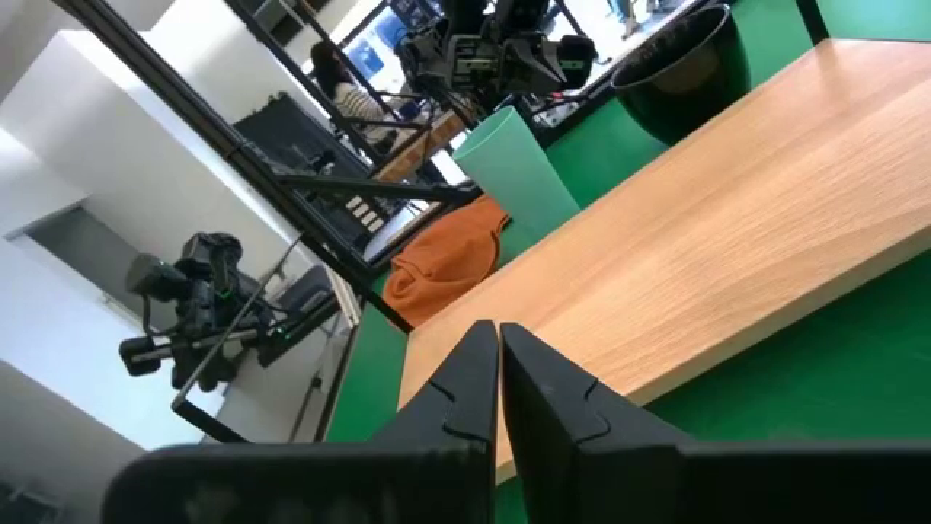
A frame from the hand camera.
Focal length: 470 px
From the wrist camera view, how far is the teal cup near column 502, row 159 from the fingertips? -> I estimate 33.3 centimeters.
